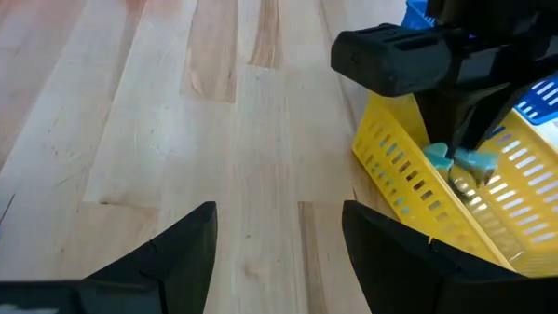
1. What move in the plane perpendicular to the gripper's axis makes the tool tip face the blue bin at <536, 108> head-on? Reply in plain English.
24.7 centimeters to the right and 0.7 centimeters up, then it's aligned.
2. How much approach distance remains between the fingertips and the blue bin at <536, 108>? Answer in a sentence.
It's 18.5 centimeters.
